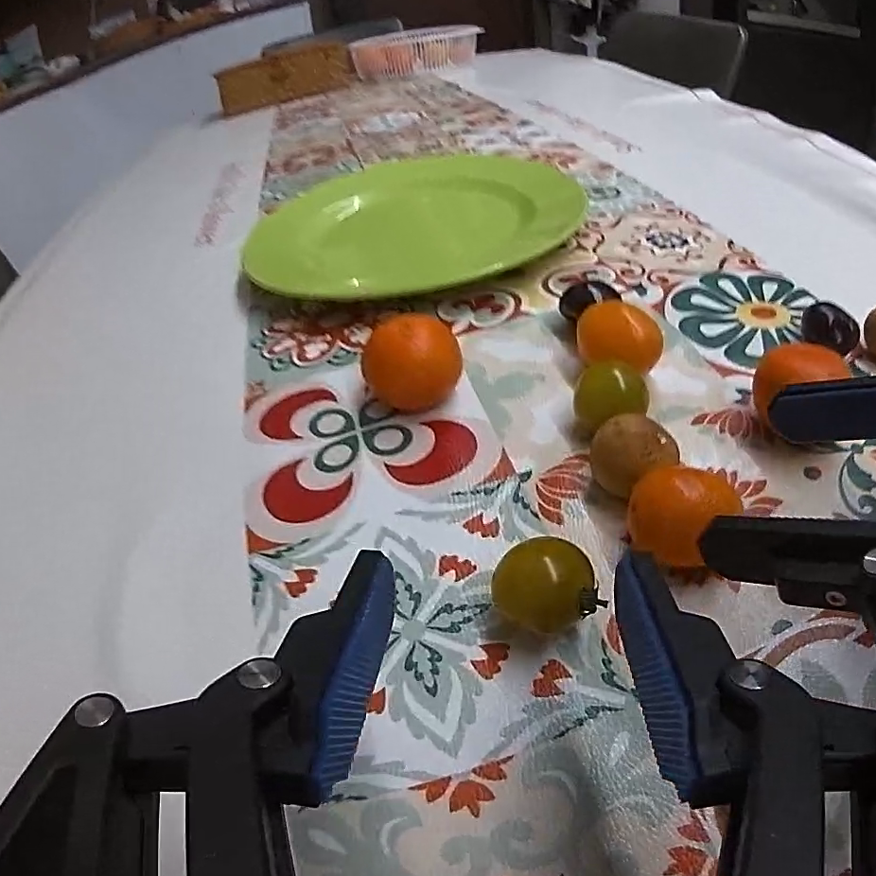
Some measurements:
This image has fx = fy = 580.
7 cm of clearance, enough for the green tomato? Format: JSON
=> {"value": true}
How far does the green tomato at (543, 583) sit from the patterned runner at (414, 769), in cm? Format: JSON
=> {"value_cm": 6.0}
